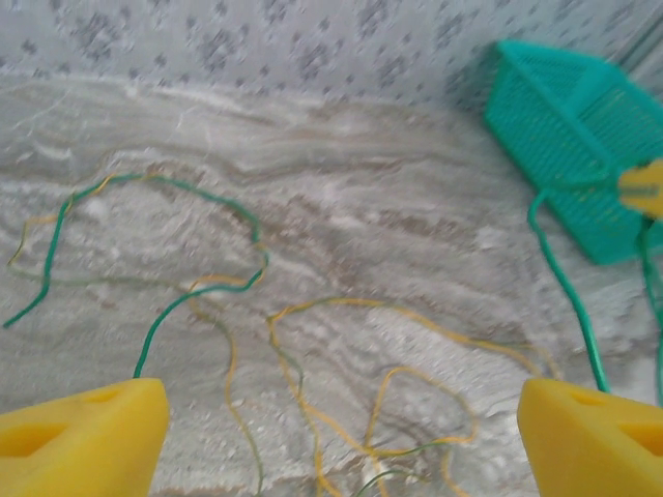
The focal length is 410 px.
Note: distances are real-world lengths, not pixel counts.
what is distance between the spot at (x=107, y=229) and the spot at (x=528, y=33)
Roughly is fine. Say it as you would aloud.
sixty centimetres
is the camera less than 40 centimetres away from the spot at (x=528, y=33)
Write 1 for yes and 0 for no.
0
Estimate the true distance between the spot at (x=523, y=200) and the spot at (x=110, y=425). Roughly is fine. Say it as you would aloud.
fifty-four centimetres
From where this photo was taken, how far away is the spot at (x=110, y=425)? Roughly is fine. Say it as you would aloud.
seven centimetres
Figure out whether the spot at (x=523, y=200) or the spot at (x=107, y=229) is nearer the camera.
the spot at (x=107, y=229)
